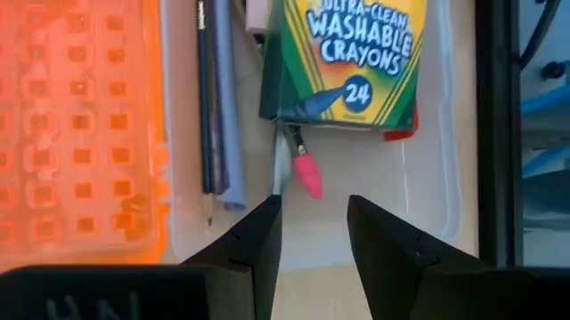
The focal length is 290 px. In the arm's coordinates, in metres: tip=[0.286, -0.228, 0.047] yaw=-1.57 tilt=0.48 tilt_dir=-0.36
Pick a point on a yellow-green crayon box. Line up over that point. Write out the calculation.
Yellow-green crayon box: pixel (343, 45)
Where the gripper would land: (288, 206)
Gap right in the image ≈ 0.017 m
Gap up in the image ≈ 0.073 m
Image right, in the arm's axes = (cos(yaw), sin(yaw)) = (cos(-1.57), sin(-1.57)) = (0.001, -1.000)
Image up, in the arm's axes = (-sin(yaw), cos(yaw)) = (1.000, 0.001)
Move = gap right × image right + gap up × image up = 0.017 × (0.001, -1.000) + 0.073 × (1.000, 0.001) = (0.073, -0.017) m
Goal = tip + move = (0.286, -0.228) + (0.073, -0.017) = (0.359, -0.245) m
Length of the move = √(0.073² + (-0.017)²) = 0.075 m
Lined up before moving (within 0.02 m)? 0.075 ≥ 0.02, so no
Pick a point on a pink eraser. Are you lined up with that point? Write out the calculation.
Pink eraser: pixel (304, 161)
Where the gripper would land: (288, 206)
Gap right in the image ≈ 0.005 m
Gap up in the image ≈ 0.024 m
Image right, in the arm's axes = (cos(yaw), sin(yaw)) = (cos(-1.57), sin(-1.57)) = (0.001, -1.000)
Image up, in the arm's axes = (-sin(yaw), cos(yaw)) = (1.000, 0.001)
Move = gap right × image right + gap up × image up = 0.005 × (0.001, -1.000) + 0.024 × (1.000, 0.001) = (0.024, -0.005) m
Goal = tip + move = (0.286, -0.228) + (0.024, -0.005) = (0.310, -0.233) m
Length of the move = √(0.024² + (-0.005)²) = 0.025 m
Lined up (within 0.02 m)? 0.025 ≥ 0.02, so no
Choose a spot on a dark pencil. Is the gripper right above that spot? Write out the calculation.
Dark pencil: pixel (202, 31)
Where the gripper would land: (288, 206)
Gap right in the image ≈ -0.048 m
Gap up in the image ≈ 0.090 m
Image right, in the arm's axes = (cos(yaw), sin(yaw)) = (cos(-1.57), sin(-1.57)) = (0.001, -1.000)
Image up, in the arm's axes = (-sin(yaw), cos(yaw)) = (1.000, 0.001)
Move = gap right × image right + gap up × image up = -0.048 × (0.001, -1.000) + 0.090 × (1.000, 0.001) = (0.090, 0.048) m
Goal = tip + move = (0.286, -0.228) + (0.090, 0.048) = (0.376, -0.180) m
Length of the move = √(0.090² + 0.048²) = 0.102 m
Lined up (within 0.02 m)? 0.102 ≥ 0.02, so no
